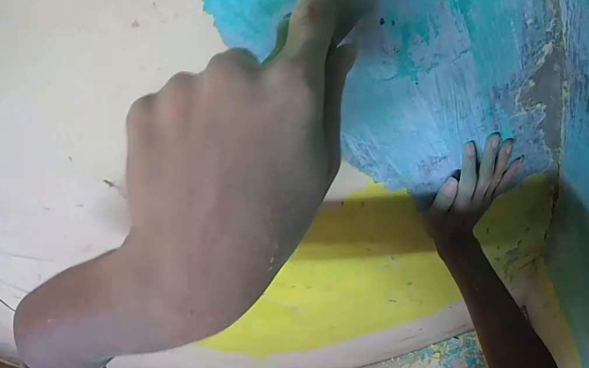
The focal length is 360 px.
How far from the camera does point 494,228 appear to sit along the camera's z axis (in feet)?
1.70

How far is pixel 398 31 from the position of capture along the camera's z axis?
23.1 centimetres

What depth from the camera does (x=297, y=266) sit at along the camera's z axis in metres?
0.51

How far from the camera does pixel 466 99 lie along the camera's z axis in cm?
29.0

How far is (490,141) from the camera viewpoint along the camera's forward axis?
33.3 cm

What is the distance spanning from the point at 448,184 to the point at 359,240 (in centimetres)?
15.0

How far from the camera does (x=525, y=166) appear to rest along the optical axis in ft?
1.27

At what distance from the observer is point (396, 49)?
24.3 centimetres

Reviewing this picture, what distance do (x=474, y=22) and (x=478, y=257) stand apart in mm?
304

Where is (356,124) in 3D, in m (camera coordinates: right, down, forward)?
(0.053, -0.050, 0.300)

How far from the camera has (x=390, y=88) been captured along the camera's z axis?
27.1cm

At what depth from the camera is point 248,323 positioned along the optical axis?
0.72m

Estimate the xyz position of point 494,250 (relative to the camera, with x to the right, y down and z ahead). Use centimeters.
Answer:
(37.8, 13.3, 59.7)

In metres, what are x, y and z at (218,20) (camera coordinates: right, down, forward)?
(-0.048, -0.103, 0.208)

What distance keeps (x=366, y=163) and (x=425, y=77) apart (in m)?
0.11
